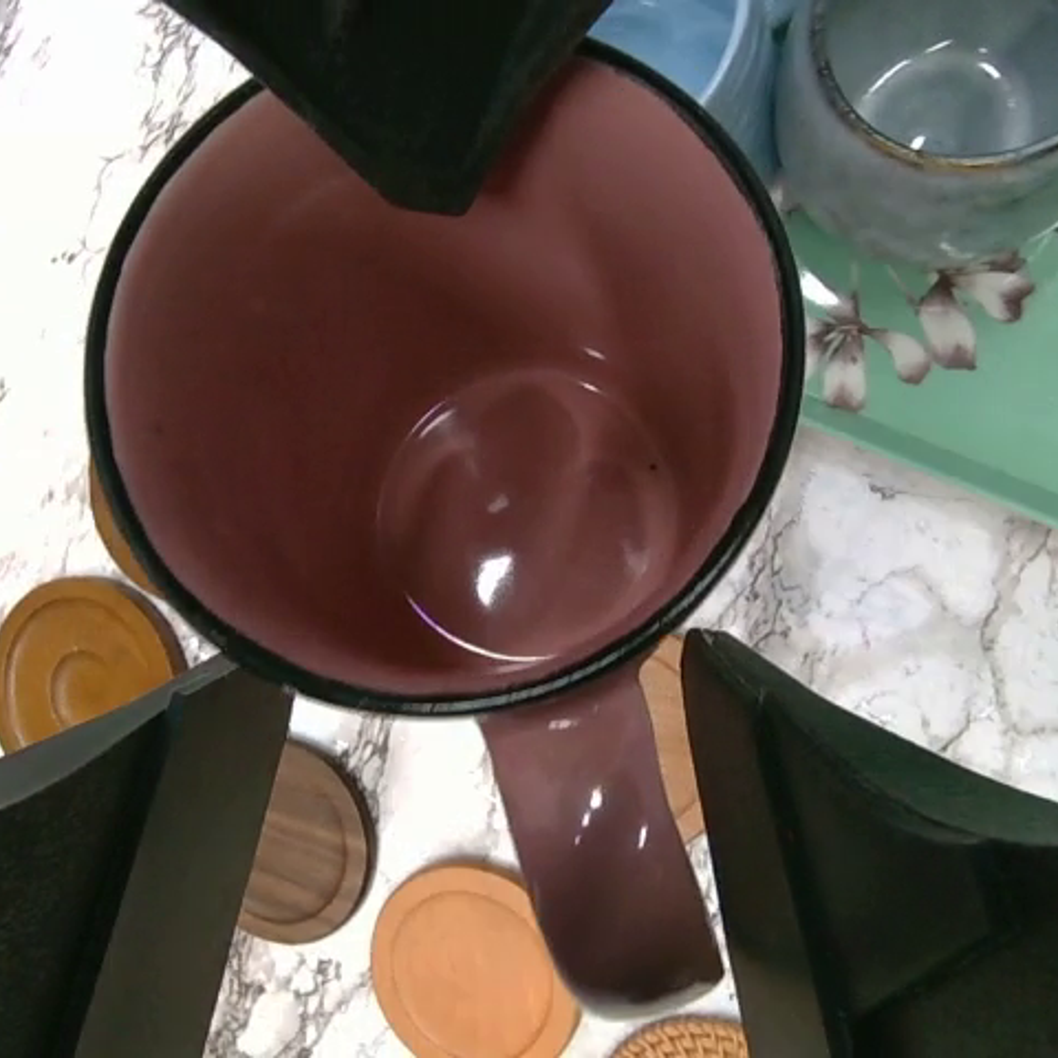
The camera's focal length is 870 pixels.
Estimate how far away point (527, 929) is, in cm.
33.5
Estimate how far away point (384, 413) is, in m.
0.156
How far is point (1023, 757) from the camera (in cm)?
28.7
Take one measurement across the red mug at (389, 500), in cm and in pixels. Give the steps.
Real size ~ 7.5 cm
Edge pixels: (95, 460), (742, 548)
Size in pixels = sqrt((742 - 95)**2 + (548 - 460)**2) = 653 px
